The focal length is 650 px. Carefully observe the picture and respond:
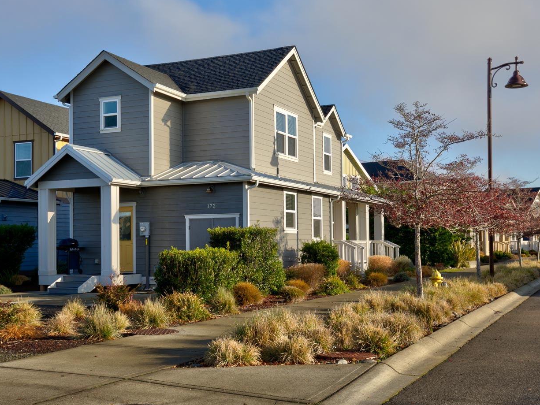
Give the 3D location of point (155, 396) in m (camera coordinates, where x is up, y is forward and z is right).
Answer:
(-2.02, 6.76, -1.19)

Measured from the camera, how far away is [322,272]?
1959cm

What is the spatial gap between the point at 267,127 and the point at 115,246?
21.6ft

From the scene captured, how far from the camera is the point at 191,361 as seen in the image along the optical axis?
859 centimetres

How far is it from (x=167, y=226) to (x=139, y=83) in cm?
465

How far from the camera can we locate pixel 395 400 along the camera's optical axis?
6967 millimetres

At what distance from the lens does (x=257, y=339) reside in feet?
30.2

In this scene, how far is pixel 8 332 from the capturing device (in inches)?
395

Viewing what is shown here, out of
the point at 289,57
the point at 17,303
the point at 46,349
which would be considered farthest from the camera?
the point at 289,57

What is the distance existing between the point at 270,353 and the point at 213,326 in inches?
124

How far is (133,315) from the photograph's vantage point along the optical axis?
12103 mm

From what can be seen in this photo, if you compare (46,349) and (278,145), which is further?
(278,145)

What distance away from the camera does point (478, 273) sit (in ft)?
70.2

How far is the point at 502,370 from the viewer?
27.9 ft

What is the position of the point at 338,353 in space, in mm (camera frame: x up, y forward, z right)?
(-2061, 8997, 938)

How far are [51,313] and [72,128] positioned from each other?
9.55 m

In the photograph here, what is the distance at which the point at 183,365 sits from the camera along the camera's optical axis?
27.5 feet

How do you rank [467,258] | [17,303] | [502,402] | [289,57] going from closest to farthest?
[502,402], [17,303], [289,57], [467,258]

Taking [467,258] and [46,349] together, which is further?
[467,258]

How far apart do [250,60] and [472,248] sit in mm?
18848

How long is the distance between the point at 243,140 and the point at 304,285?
5427mm

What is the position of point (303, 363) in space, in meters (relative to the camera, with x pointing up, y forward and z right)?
(-2.08, 8.49, 0.43)

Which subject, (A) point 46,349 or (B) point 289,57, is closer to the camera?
(A) point 46,349
